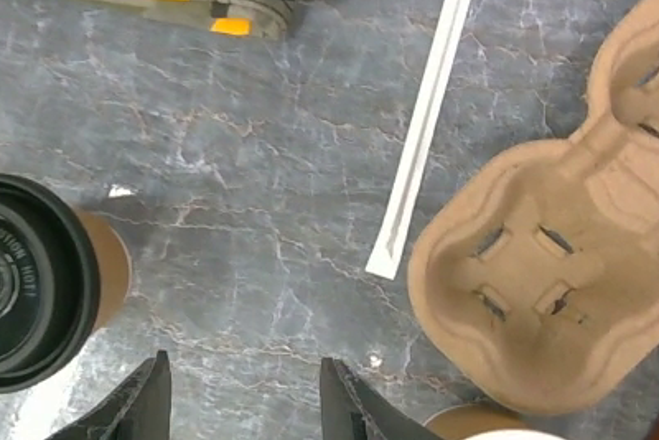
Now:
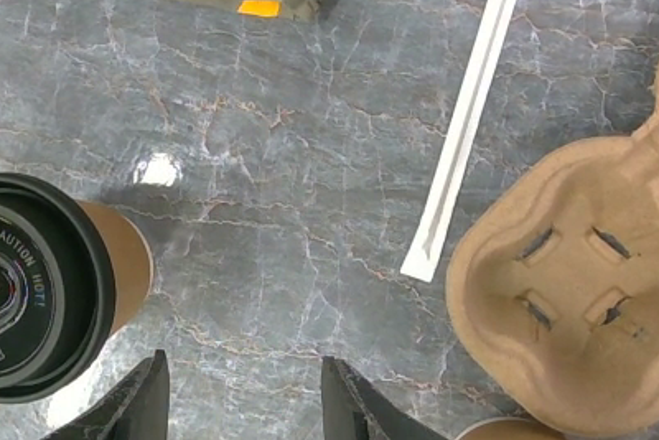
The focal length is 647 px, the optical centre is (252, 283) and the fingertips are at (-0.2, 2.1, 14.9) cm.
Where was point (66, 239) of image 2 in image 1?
[55, 235]
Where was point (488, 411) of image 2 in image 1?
[450, 399]
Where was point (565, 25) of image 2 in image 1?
[508, 44]
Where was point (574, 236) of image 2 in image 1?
[523, 233]
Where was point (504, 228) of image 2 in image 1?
[459, 223]
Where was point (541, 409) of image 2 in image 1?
[498, 391]
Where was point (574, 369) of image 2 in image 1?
[527, 355]
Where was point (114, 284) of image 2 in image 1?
[99, 279]
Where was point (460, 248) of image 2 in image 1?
[419, 244]
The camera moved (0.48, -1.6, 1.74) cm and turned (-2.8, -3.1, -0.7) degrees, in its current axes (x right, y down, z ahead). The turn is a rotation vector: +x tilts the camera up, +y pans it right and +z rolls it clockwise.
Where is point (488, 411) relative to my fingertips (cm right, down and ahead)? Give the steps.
In image 1: (450, 399)
Lens distortion: small
Without the rotation = (450, 399) rotated by (2.8, 3.1, 0.7) degrees = (486, 371)
Disparity in y = 371 − 411 = -40 px
Pixels from centre = 371 − 283 = 88 px
Depth = (focal length × move down − pixels from centre × move ahead) / disparity = (647 × (-1.6) − 88 × 1.74) / (-40) = (-1035.2 − 153.12) / (-40) = -1188.32 / (-40) = 29.7 cm
Right of the camera = (x − centre x) × depth / focal length = (488 − 252) × 29.7 / 647 = 10.8 cm
Down from the camera = (y − centre y) × depth / focal length = (411 − 283) × 29.7 / 647 = 5.9 cm
Offset = (right, down, depth) − fingertips = (10.8, 5.9, 29.7) − (-0.2, 2.1, 14.9) = (11.0, 3.8, 14.8) cm
Between the fingers? no
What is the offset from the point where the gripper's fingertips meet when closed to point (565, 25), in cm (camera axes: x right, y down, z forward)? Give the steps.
In image 1: (508, 44)
Lens distortion: small
Without the rotation = (508, 44) rotated by (2.8, 3.1, 0.7) degrees = (558, 5)
Disparity in y = 5 − 25 = -20 px
Pixels from centre = 5 − 283 = -278 px
Depth = (focal length × move down − pixels from centre × move ahead) / disparity = (647 × (-1.6) − (-278) × 1.74) / (-20) = (-1035.2 − (-483.72)) / (-20) = -551.48 / (-20) = 27.6 cm
Right of the camera ≈ 13.5 cm
Down from the camera ≈ -11.1 cm
Offset = (right, down, depth) − fingertips = (13.5, -11.1, 27.6) − (-0.2, 2.1, 14.9) = (13.7, -13.2, 12.7) cm
Between the fingers? no
